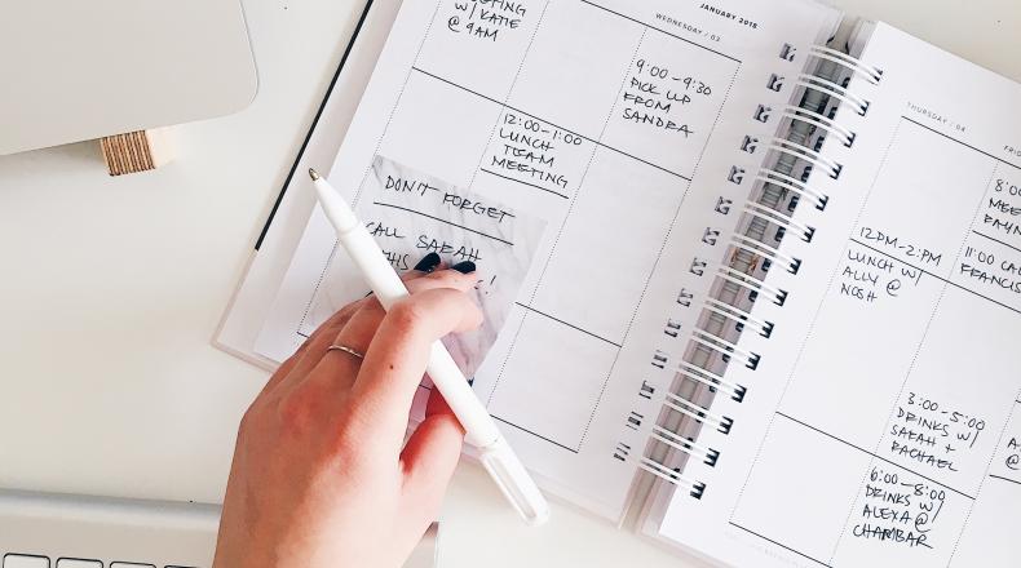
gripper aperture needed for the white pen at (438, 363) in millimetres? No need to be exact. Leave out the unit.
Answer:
10
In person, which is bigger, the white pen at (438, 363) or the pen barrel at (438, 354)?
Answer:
white pen
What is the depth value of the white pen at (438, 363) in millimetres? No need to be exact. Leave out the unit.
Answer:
522
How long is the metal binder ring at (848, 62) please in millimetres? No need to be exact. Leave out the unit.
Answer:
27
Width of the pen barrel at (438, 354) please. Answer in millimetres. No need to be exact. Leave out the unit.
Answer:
10
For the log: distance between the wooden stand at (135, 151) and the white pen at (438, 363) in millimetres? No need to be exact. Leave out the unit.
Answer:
139
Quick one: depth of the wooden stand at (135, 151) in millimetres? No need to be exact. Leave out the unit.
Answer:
564
